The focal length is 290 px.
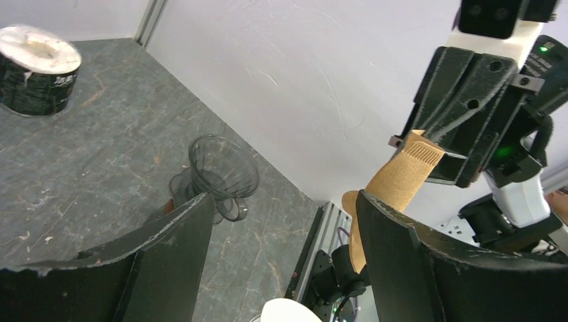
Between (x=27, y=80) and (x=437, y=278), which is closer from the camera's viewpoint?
(x=437, y=278)

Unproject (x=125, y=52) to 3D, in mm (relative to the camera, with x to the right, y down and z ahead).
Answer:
(-414, -277, 729)

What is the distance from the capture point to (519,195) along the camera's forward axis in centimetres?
40.7

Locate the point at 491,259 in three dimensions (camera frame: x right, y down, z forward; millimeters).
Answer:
(46, 22, 64)

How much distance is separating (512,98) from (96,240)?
0.522m

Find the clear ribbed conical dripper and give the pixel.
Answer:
(222, 170)

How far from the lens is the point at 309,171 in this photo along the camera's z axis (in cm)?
85.8

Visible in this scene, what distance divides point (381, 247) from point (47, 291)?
9.8 cm

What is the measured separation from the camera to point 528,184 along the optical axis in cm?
38.7

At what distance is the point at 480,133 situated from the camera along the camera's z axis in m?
0.223

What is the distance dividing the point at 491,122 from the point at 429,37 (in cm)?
49.2

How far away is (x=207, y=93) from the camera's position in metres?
0.833

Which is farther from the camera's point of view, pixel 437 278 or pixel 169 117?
pixel 169 117

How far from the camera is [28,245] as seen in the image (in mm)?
367

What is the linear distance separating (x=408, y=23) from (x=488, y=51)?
474 millimetres

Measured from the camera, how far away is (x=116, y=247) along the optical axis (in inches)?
3.10

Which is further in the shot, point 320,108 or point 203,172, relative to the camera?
point 320,108

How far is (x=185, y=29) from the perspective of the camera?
790 millimetres
